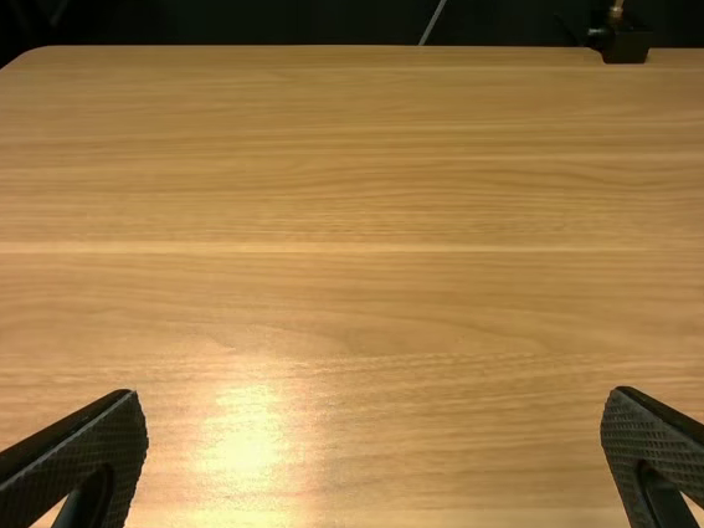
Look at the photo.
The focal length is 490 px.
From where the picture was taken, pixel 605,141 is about 40.2 centimetres away.
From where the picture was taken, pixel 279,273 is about 29.8 centimetres away.
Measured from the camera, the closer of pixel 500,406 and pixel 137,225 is pixel 500,406.
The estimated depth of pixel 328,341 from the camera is 26.1 centimetres.
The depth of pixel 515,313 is 27.1 centimetres.
